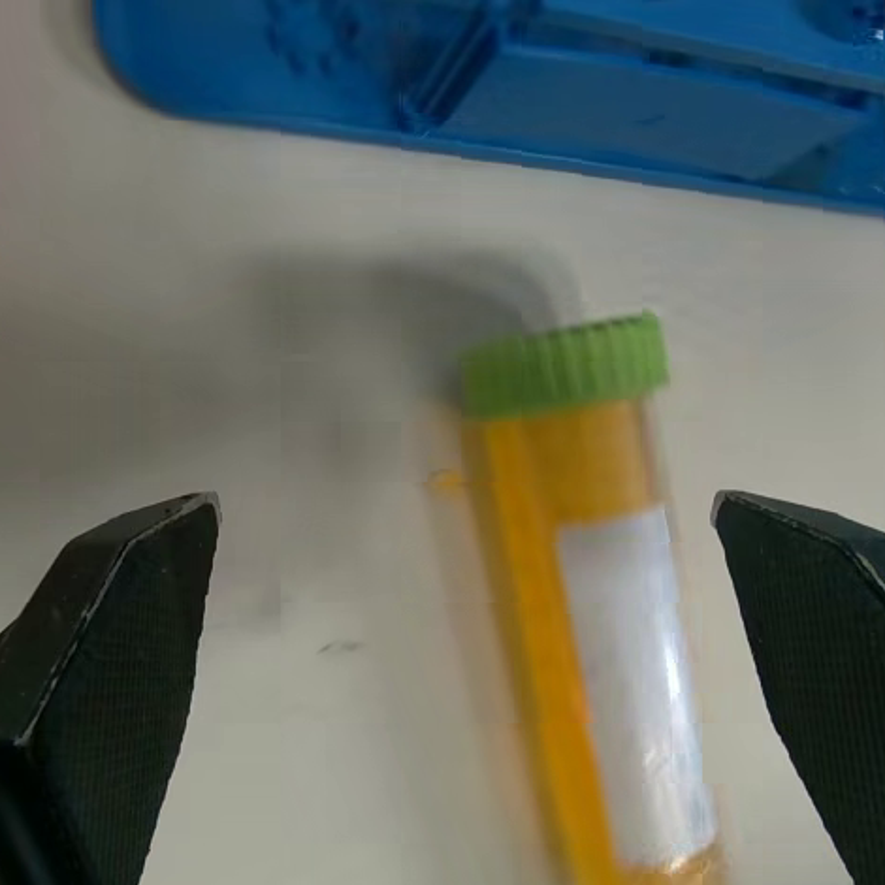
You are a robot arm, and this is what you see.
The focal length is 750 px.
What is the longest dimension of the ribbed matt green cap located at column 609, row 358? Give it in m. Just the number. Answer: 0.034
To pick up the ribbed matt green cap located at column 609, row 358, how wide is it across? Give it in m. Just the number. Answer: 0.012
depth from camera for the ribbed matt green cap located at column 609, row 358
Give it in m. Just the number. Answer: 0.119
